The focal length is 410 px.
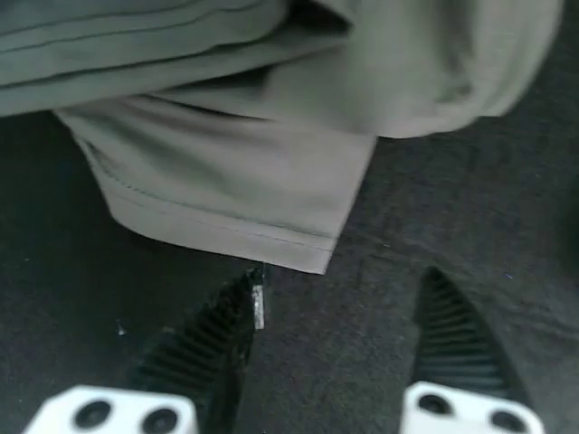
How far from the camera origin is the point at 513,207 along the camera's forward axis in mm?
192

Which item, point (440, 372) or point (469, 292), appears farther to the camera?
point (469, 292)

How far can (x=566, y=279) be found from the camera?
0.20 meters

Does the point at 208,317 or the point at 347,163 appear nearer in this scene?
the point at 208,317

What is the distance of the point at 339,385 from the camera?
9.11 inches

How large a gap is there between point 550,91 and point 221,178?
0.15 metres

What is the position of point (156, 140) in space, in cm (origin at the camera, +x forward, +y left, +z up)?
(17.8, 5.5, 3.0)

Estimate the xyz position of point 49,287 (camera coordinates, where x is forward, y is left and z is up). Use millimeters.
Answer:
(219, 125, -41)

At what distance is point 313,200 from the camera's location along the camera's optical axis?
0.19 m

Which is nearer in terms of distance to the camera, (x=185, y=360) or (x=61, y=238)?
(x=185, y=360)

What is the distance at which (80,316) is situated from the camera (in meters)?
0.23

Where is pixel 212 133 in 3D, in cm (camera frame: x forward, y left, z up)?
(17.6, 3.1, 3.3)

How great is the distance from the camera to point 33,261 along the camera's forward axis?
21.4cm

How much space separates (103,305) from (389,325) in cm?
15.2

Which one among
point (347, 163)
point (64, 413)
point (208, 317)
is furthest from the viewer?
point (347, 163)

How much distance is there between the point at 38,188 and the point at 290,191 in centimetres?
12.4

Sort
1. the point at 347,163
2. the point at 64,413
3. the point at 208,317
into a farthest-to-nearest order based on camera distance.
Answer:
1. the point at 347,163
2. the point at 208,317
3. the point at 64,413

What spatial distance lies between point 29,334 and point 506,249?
0.26m

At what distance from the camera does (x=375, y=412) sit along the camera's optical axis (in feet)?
0.78

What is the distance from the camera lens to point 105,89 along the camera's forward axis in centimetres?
16.8

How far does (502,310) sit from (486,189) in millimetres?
67

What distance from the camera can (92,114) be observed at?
17.6 centimetres
